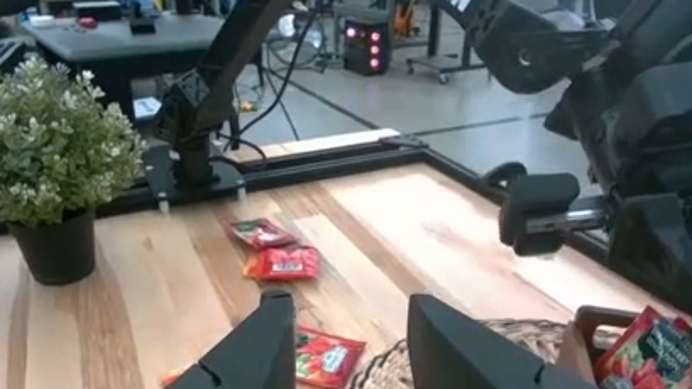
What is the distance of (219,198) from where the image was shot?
745 millimetres

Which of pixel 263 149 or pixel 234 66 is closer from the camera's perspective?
pixel 234 66

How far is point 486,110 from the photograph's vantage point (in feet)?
13.498

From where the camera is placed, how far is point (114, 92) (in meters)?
1.027

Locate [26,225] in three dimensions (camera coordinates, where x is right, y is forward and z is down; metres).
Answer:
(-0.304, 0.495, 0.029)

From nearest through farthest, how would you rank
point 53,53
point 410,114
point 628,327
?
point 628,327 < point 53,53 < point 410,114

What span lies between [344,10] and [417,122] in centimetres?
173.8

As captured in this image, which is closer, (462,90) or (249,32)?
(249,32)

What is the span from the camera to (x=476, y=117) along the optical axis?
390.4 cm

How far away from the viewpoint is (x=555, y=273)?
23.65 inches

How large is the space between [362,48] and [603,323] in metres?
4.733

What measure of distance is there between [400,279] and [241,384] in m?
0.521

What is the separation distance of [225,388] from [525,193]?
30.6 cm

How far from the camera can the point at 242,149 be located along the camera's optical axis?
0.889m

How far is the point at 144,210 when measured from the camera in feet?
2.320

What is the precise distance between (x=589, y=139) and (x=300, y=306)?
289mm

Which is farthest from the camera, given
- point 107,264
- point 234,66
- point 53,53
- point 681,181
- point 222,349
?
point 53,53

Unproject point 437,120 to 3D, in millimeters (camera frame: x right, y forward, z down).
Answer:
(612, 3848, -498)

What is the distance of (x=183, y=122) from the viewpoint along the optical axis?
0.688m

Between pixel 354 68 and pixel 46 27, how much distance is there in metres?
4.026

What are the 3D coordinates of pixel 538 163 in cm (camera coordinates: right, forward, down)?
(106.0, 315.7, -17.0)

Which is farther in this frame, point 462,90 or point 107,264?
point 462,90

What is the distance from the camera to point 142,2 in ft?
4.177
